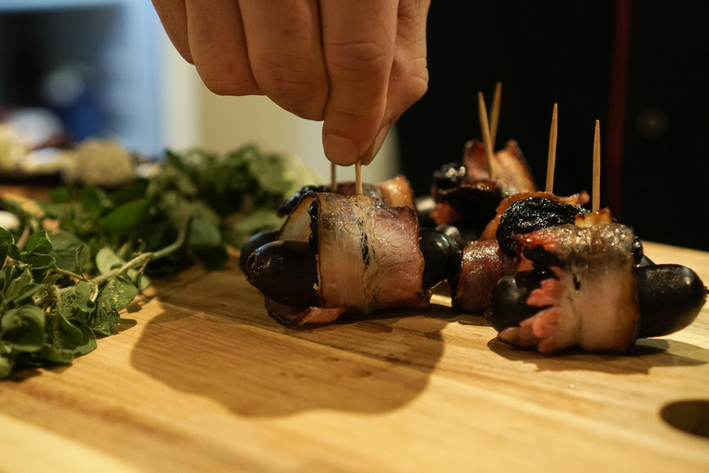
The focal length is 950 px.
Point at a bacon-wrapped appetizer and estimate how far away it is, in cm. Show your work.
Pixel: (348, 260)
Edge pixels: (246, 272), (457, 248)
Span in pixels = √((457 − 246)² + (272 − 248)²) = 212 px
Actual span ≈ 6.1 cm
Distance from the camera = focal length × actual span / span in pixels = 950 × 6.1 / 212 = 27.3 cm
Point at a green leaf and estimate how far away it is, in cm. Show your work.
Pixel: (64, 341)
Edge pixels: (34, 354), (92, 333)
Span in pixels = √((92 − 34)² + (354 − 333)²) = 62 px
Actual span ≈ 1.7 cm
Distance from the camera = focal length × actual span / span in pixels = 950 × 1.7 / 62 = 26.0 cm
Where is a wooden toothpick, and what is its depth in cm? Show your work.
Pixel: (596, 167)
Edge pixels: (595, 211), (597, 120)
Span in pixels = √((597 − 595)² + (211 − 120)²) = 91 px
Actual span ≈ 2.6 cm
Distance from the camera = focal length × actual span / span in pixels = 950 × 2.6 / 91 = 27.1 cm
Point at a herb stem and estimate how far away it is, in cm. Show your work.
Pixel: (146, 257)
Edge pixels: (94, 284), (186, 236)
Span in pixels = √((186 − 94)² + (284 − 236)²) = 104 px
Actual span ≈ 3.4 cm
Distance from the camera = focal length × actual span / span in pixels = 950 × 3.4 / 104 = 31.1 cm
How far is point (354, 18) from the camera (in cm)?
23.8
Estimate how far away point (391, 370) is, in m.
0.252
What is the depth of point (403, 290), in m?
0.280
